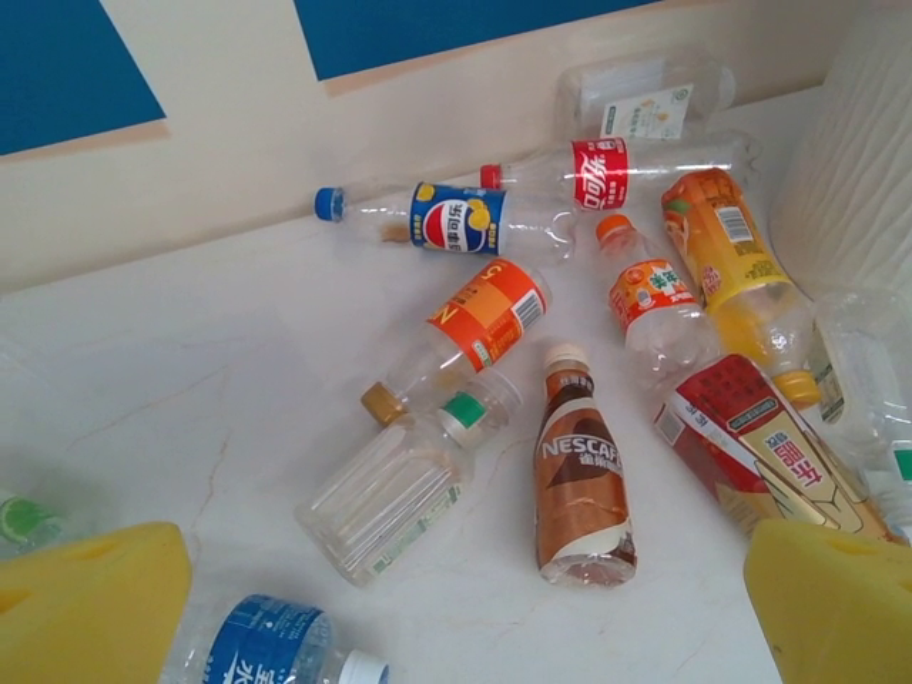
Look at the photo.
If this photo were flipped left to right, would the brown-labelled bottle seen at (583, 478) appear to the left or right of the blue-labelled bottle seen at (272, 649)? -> left
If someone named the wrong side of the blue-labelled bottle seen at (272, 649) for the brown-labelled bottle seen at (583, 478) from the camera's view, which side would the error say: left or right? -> left
